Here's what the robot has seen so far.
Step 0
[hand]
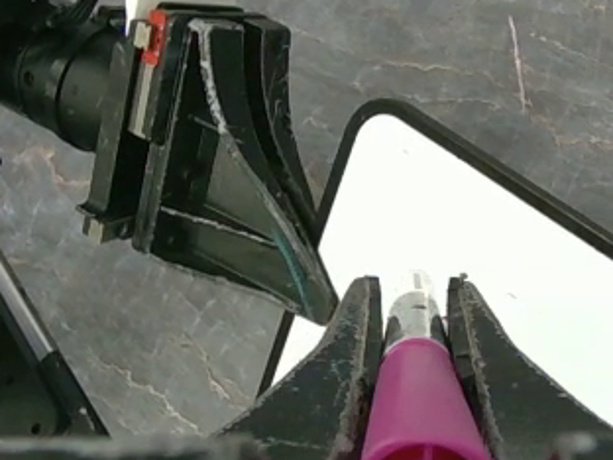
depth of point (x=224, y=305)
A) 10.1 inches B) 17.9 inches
B)
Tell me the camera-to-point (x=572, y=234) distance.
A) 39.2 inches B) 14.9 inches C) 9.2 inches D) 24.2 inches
C)
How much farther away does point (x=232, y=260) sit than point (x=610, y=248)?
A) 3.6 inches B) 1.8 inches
A)
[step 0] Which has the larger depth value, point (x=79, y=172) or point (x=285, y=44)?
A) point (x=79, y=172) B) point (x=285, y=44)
A)
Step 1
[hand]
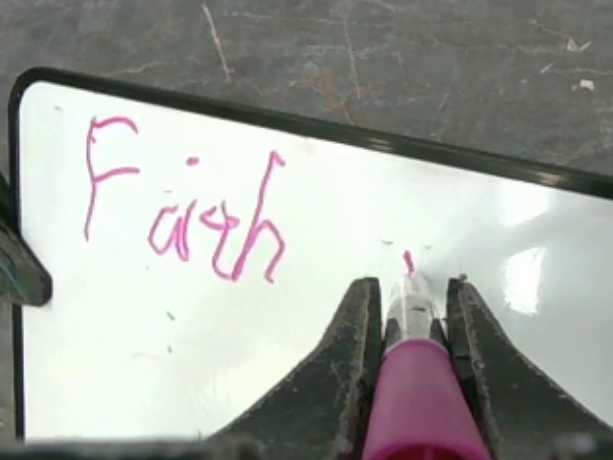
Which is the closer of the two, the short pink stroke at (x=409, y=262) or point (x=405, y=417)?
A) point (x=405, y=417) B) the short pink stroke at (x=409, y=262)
A)
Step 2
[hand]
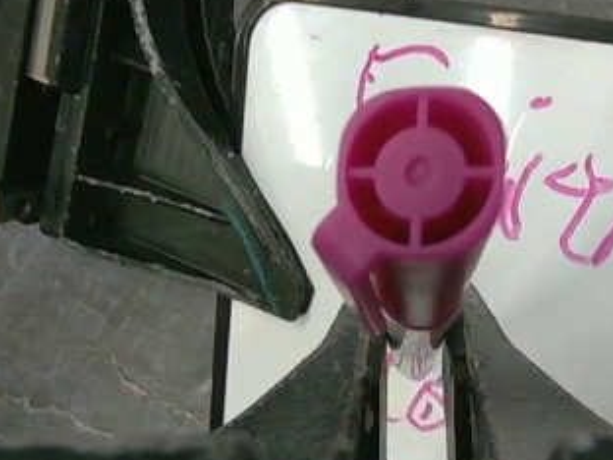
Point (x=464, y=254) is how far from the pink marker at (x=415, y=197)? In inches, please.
0.3 inches
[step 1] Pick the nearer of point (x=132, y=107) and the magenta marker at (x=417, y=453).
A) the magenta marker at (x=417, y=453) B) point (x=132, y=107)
A)
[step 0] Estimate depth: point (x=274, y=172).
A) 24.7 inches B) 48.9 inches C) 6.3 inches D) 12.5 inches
D)
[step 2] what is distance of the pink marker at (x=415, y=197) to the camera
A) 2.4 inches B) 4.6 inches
A)
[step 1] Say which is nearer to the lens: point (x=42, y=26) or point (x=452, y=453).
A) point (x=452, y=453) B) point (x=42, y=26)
A)
